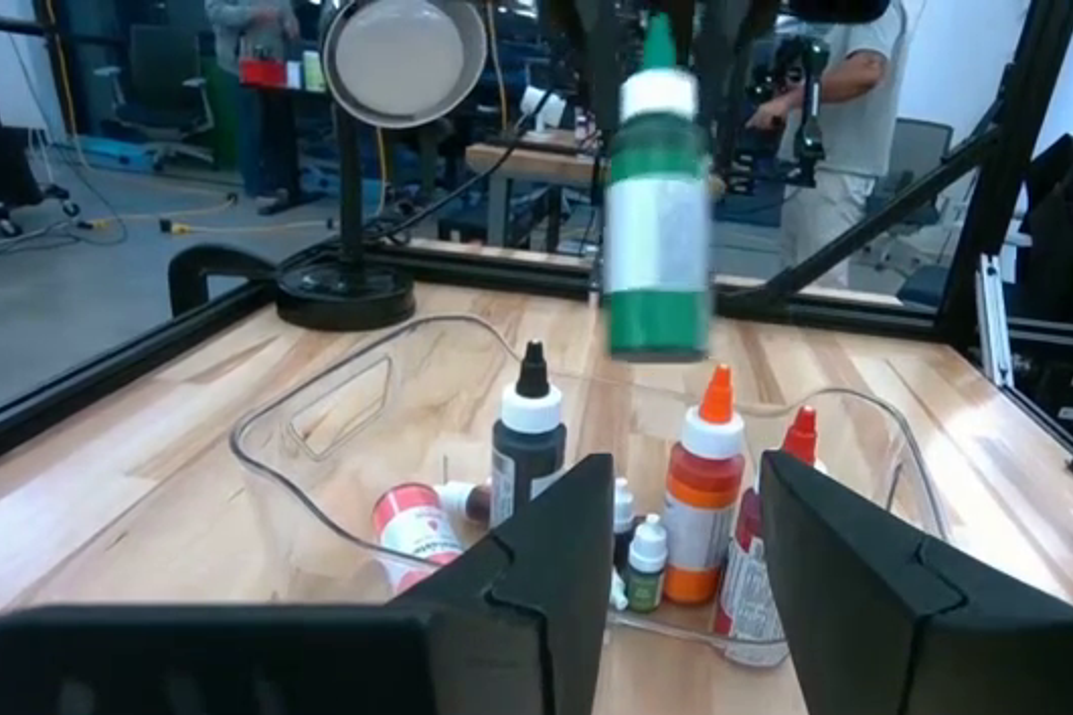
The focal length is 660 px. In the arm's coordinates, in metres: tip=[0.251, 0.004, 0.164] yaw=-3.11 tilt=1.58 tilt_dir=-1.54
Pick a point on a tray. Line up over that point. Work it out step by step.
Tray: at (304, 414)
Spot straight below the gripper: below the image
Offset right in the image ≈ -0.224 m
Offset up in the image ≈ 0.323 m
Image right, in the arm's axes = (cos(yaw), sin(yaw)) = (cos(-3.11), sin(-3.11)) = (-1.000, -0.032)
Image up, in the arm's axes = (-sin(yaw), cos(yaw)) = (0.032, -1.000)
Move = offset right × image right + offset up × image up = -0.224 × (-1.000, -0.032) + 0.323 × (0.032, -1.000) = (0.234, -0.316) m
Target = tip + move = (0.251, 0.004) + (0.234, -0.316) = (0.485, -0.312) m
Distance to move = √(0.234² + (-0.316)²) = 0.393 m
Lined up before the move (within 0.02 m)? 0.393 ≥ 0.02, so no
